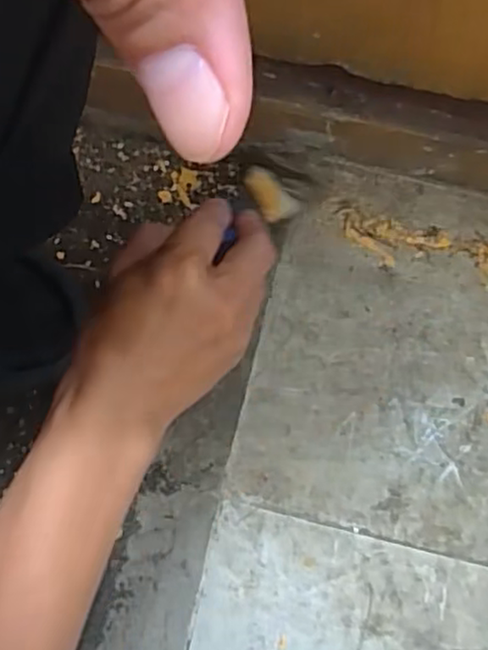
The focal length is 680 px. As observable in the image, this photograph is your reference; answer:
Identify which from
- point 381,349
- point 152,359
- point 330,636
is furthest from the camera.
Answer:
point 381,349

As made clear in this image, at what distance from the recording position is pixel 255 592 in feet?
1.39

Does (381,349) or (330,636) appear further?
(381,349)

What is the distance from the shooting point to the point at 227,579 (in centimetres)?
42.6

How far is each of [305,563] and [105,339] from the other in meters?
0.21

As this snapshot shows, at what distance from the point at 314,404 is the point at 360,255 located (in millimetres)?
110

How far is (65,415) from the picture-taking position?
1.021 feet

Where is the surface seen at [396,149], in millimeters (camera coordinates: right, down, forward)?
(101, -117, 460)

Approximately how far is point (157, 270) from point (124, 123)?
0.810 feet

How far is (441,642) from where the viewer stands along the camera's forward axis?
1.378 ft

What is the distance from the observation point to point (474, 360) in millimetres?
462

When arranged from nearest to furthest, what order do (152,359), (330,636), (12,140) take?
(12,140), (152,359), (330,636)

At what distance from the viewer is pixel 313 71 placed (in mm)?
438

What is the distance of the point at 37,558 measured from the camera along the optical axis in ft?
0.95

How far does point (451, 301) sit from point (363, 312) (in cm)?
6.1

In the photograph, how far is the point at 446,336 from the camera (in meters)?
0.47

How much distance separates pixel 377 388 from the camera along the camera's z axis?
0.46m

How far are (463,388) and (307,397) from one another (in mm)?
104

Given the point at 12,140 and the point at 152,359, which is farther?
the point at 152,359

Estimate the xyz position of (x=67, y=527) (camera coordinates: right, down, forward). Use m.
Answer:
(-0.078, 0.090, 0.296)

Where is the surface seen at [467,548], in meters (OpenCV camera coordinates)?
(0.141, 0.142, 0.434)

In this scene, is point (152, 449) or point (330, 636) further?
point (330, 636)

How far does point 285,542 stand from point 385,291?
0.593 ft
